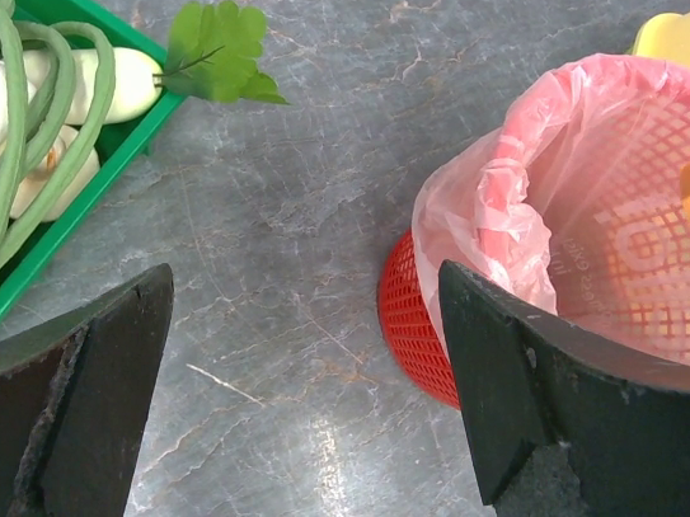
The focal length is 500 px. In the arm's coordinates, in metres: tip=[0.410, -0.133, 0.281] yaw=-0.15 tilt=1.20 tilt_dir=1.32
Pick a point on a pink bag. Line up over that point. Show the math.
Pink bag: at (559, 206)
Going straight down, the gripper lands at: (221, 339)
Gap right in the image: about 0.251 m
Gap up in the image: about 0.098 m
Image right, in the arm's axes = (cos(yaw), sin(yaw)) = (cos(-0.15), sin(-0.15)) = (0.989, -0.149)
Image up, in the arm's axes = (-sin(yaw), cos(yaw)) = (0.149, 0.989)
Move = gap right * image right + gap up * image up = 0.251 * (0.989, -0.149) + 0.098 * (0.149, 0.989) = (0.263, 0.060) m
Target = tip + move = (0.410, -0.133) + (0.263, 0.060) = (0.673, -0.073) m
Distance to move = sqrt(0.263^2 + 0.060^2) = 0.270 m
Lined up already (within 0.02 m)? 0.270 >= 0.02, so no
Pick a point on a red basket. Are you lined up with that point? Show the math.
Red basket: at (409, 333)
Going straight down, the gripper lands at: (221, 339)
Gap right in the image: about 0.130 m
Gap up in the image: about 0.001 m
Image right, in the arm's axes = (cos(yaw), sin(yaw)) = (cos(-0.15), sin(-0.15)) = (0.989, -0.149)
Image up, in the arm's axes = (-sin(yaw), cos(yaw)) = (0.149, 0.989)
Move = gap right * image right + gap up * image up = 0.130 * (0.989, -0.149) + 0.001 * (0.149, 0.989) = (0.129, -0.018) m
Target = tip + move = (0.410, -0.133) + (0.129, -0.018) = (0.539, -0.151) m
Distance to move = sqrt(0.129^2 + (-0.018)^2) = 0.130 m
Lined up (within 0.02 m)? 0.130 >= 0.02, so no
